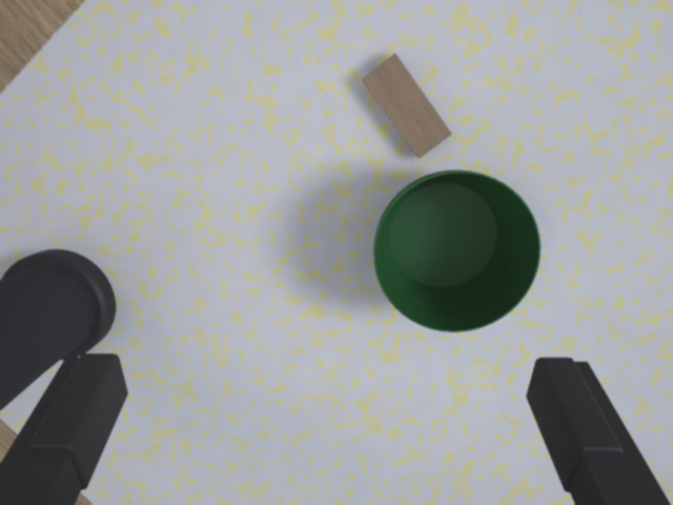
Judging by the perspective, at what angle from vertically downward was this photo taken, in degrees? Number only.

13

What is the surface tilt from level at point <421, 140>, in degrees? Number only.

0

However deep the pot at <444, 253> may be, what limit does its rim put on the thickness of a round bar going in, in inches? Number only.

4

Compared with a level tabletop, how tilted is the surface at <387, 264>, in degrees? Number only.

72

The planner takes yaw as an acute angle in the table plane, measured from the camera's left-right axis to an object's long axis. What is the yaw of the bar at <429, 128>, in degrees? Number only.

53

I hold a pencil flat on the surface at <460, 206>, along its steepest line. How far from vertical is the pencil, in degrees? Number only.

90

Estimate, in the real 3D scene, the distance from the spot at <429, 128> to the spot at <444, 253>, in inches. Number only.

4

